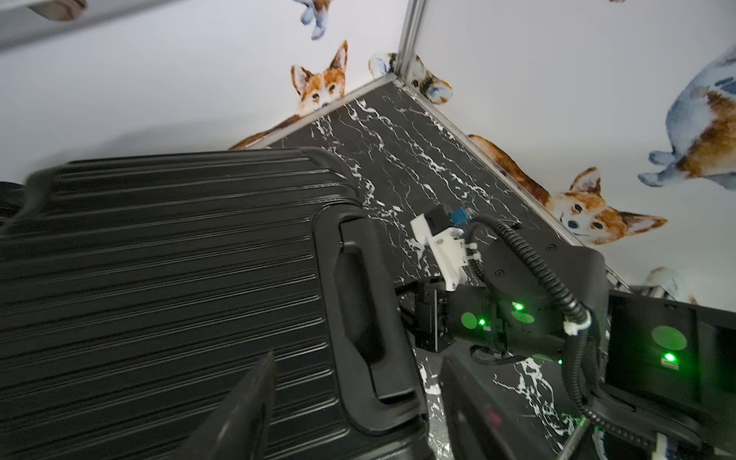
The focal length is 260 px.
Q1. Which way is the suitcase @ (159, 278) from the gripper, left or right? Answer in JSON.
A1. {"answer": "left"}

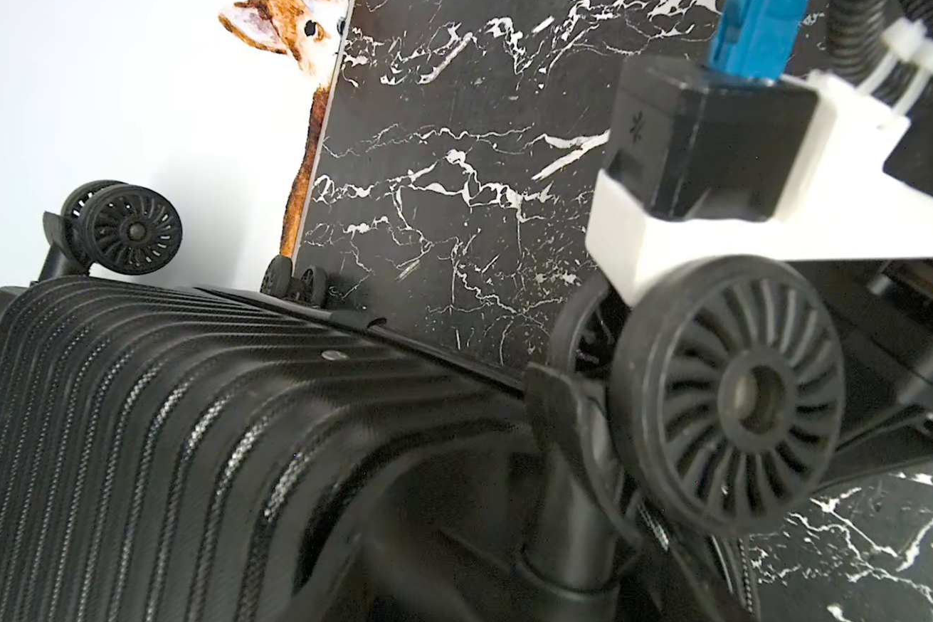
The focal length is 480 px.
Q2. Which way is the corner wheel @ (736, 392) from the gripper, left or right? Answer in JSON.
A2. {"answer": "right"}

